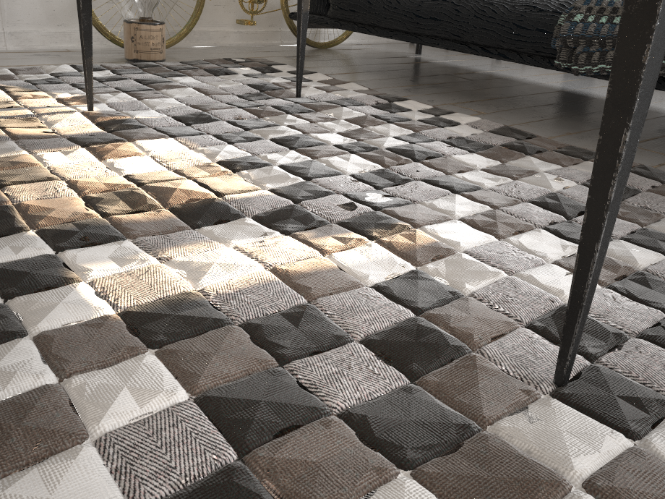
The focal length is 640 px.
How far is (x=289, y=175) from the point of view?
1339 millimetres

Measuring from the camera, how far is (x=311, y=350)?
75 cm

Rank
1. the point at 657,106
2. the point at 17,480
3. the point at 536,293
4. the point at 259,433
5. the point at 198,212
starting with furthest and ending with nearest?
the point at 657,106 > the point at 198,212 > the point at 536,293 > the point at 259,433 > the point at 17,480

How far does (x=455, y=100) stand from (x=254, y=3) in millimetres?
1490

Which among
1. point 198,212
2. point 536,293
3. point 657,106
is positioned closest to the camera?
point 536,293

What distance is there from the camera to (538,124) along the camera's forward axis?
2.08 metres

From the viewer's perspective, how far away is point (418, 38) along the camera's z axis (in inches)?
93.3

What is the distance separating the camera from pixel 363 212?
46.1 inches

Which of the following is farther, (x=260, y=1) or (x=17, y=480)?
(x=260, y=1)

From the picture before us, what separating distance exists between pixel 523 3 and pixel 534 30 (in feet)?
0.50

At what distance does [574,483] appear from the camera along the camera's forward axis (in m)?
0.58

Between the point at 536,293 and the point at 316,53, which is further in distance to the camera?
the point at 316,53

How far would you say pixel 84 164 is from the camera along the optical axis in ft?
4.29

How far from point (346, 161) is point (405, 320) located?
70cm

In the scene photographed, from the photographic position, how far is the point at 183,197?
1.16m

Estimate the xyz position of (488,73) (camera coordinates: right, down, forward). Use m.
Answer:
(0.76, -0.86, 3.06)

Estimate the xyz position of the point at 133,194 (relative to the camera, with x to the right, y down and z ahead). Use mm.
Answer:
(-362, -100, 1162)

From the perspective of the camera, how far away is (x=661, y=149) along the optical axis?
1887mm

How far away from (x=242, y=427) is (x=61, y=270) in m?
0.41

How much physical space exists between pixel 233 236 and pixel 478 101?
160 cm

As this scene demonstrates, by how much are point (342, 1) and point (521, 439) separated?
2325 mm

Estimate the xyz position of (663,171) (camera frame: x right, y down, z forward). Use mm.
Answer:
(848, -201, 1622)

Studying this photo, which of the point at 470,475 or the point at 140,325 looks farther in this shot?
the point at 140,325
